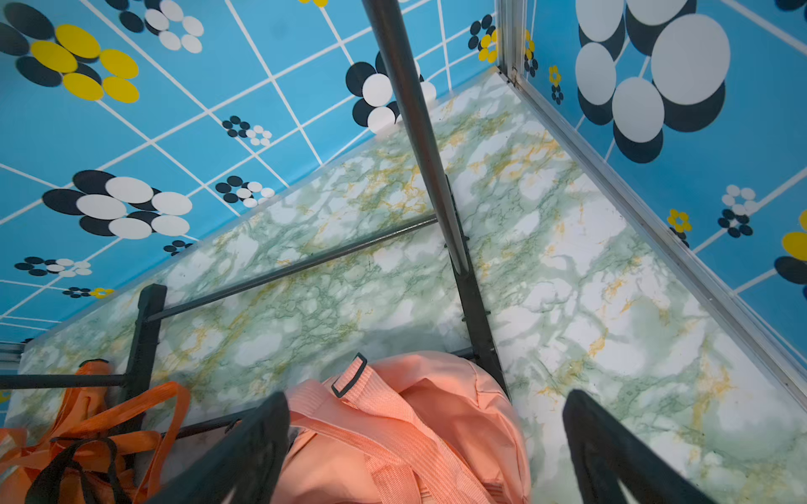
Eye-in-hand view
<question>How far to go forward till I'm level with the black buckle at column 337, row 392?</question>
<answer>It's 0.138 m.</answer>
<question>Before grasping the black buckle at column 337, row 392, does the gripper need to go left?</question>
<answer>Yes.</answer>
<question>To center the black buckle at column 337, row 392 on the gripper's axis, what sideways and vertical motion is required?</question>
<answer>Move the gripper 0.088 m left and 0.174 m down.</answer>
